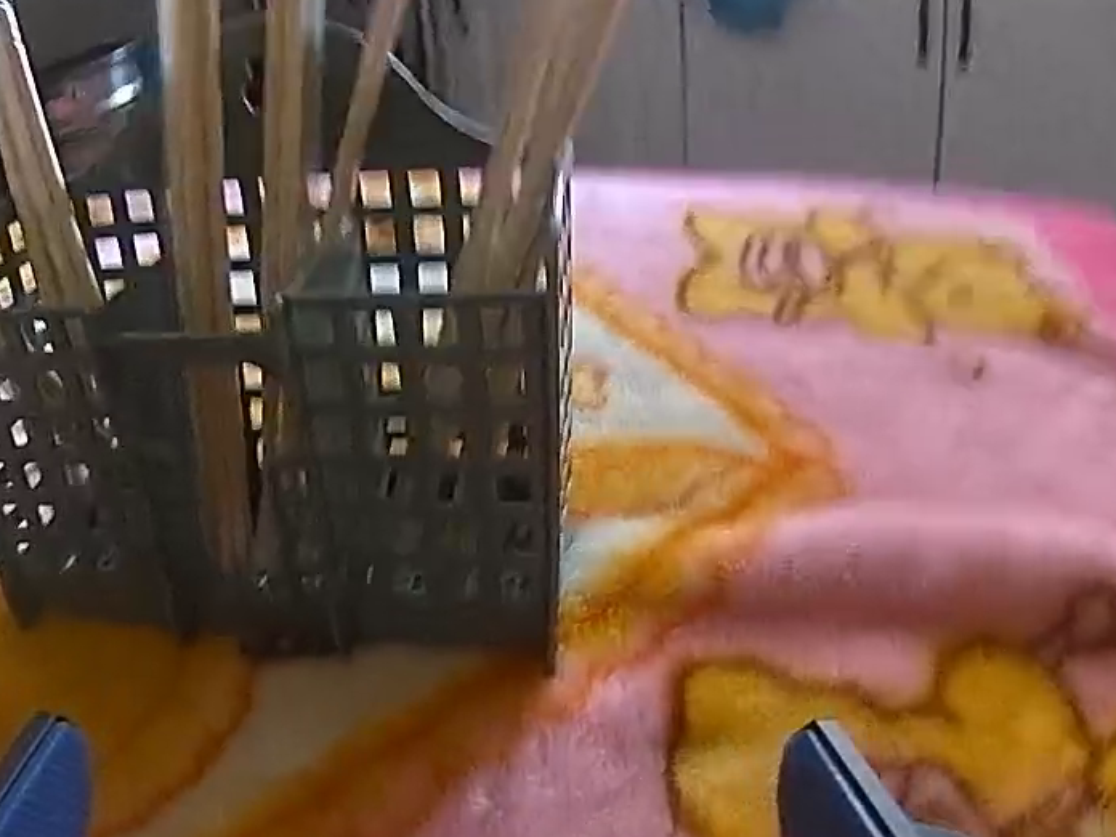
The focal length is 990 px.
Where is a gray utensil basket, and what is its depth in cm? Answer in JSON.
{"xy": [404, 408], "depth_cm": 22.7}
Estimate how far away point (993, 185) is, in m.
1.27
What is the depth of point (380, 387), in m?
0.23
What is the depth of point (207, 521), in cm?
26.0
